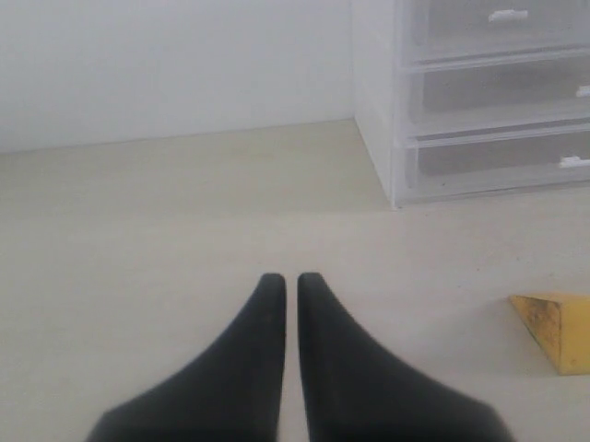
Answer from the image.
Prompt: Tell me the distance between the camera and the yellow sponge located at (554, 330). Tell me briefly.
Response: 297mm from the camera.

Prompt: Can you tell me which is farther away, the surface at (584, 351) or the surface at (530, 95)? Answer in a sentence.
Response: I think the surface at (530, 95).

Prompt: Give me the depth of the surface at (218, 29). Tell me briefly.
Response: About 598mm.

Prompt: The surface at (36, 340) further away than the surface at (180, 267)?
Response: No

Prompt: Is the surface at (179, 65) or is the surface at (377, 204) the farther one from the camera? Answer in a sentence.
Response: The surface at (179, 65), it's more distant.

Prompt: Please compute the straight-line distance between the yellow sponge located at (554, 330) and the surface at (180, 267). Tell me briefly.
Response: Somewhere around 305mm.

